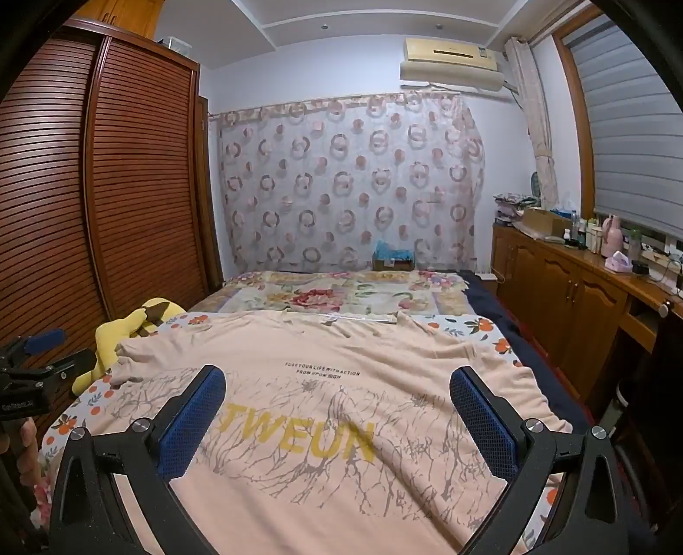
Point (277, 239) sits 227.3 centimeters from the camera.
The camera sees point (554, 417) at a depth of 22.0 centimeters.
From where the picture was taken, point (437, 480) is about 18.2 centimeters away.
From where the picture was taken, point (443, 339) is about 40.3 centimeters away.
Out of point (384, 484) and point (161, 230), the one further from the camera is point (161, 230).
